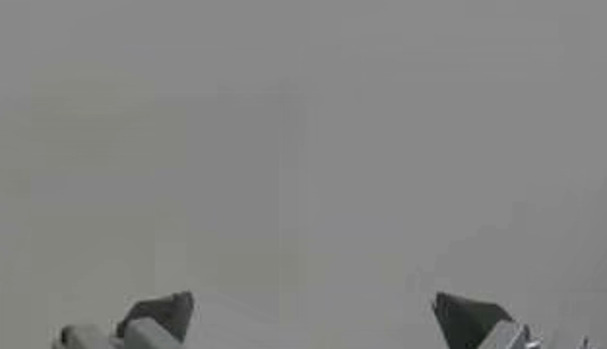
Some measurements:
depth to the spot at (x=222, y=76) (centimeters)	57.4
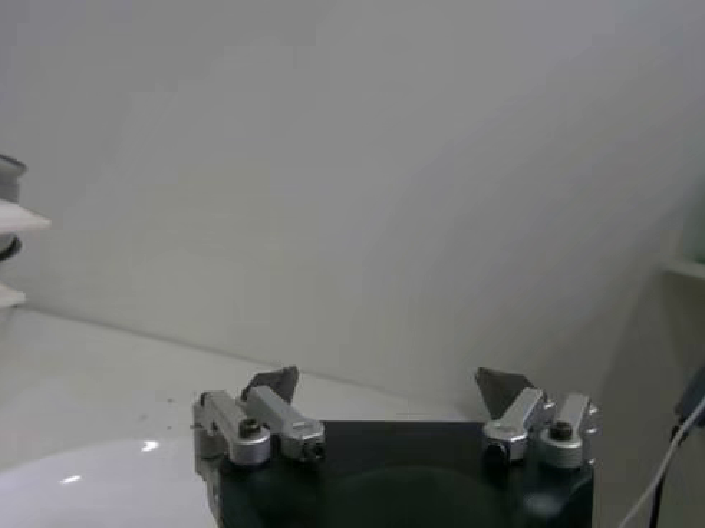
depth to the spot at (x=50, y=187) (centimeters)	65.4
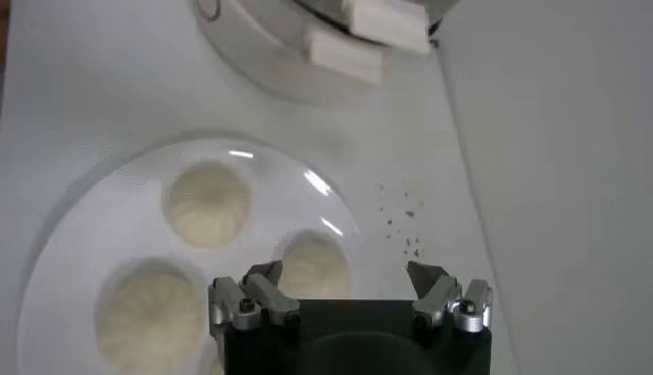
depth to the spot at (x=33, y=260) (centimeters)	26.3
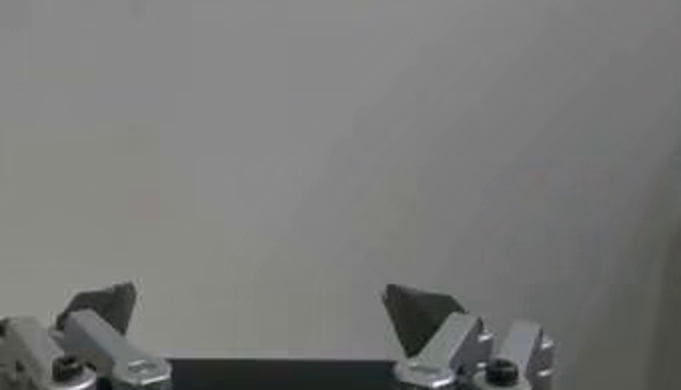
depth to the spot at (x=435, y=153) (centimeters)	67.8
